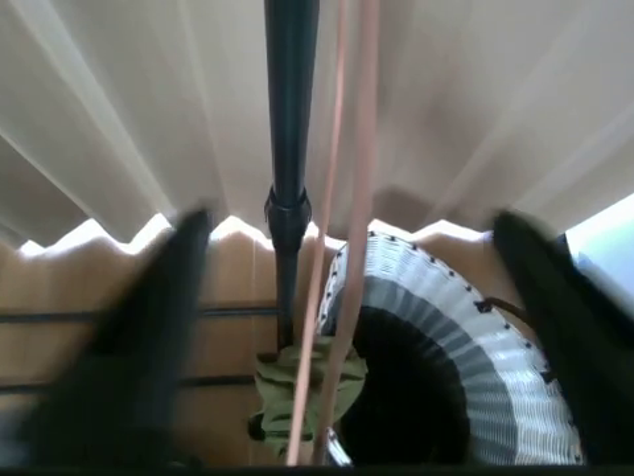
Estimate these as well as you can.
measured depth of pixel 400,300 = 79 centimetres
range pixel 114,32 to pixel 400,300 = 60 centimetres
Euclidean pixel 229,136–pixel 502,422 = 65 centimetres
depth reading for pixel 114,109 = 65 centimetres
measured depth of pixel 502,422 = 67 centimetres
